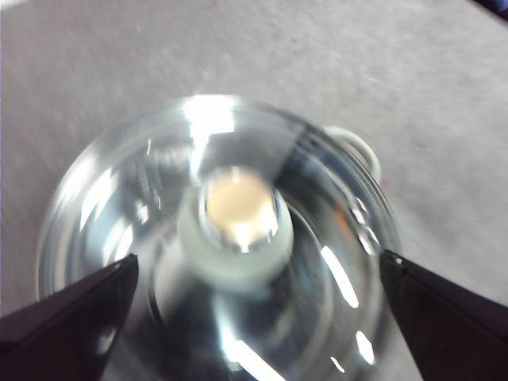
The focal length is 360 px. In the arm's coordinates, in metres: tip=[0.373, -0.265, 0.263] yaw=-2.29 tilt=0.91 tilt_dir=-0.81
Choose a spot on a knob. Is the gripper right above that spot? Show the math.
Knob: pixel (237, 217)
Where the gripper would land: (232, 347)
Gap right in the picture ≈ -0.006 m
Gap up in the picture ≈ 0.046 m
Picture right, in the arm's axes = (cos(yaw), sin(yaw)) = (cos(-2.29), sin(-2.29)) = (-0.659, -0.752)
Picture up, in the arm's axes = (-sin(yaw), cos(yaw)) = (0.752, -0.659)
Move = gap right * picture right + gap up * picture up = -0.006 * (-0.659, -0.752) + 0.046 * (0.752, -0.659) = (0.039, -0.026) m
Target = tip + move = (0.373, -0.265) + (0.039, -0.026) = (0.412, -0.291) m
Length of the move = sqrt(0.039^2 + (-0.026)^2) = 0.047 m
Lined up (within 0.02 m)? 0.047 >= 0.02, so no
